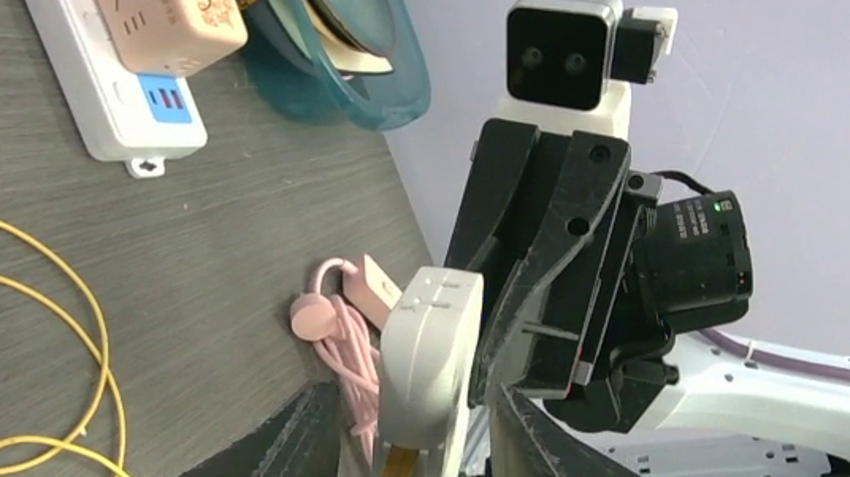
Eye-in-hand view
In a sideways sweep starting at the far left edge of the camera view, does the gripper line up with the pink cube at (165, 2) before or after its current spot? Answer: before
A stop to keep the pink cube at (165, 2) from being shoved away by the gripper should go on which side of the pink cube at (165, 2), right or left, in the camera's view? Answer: left
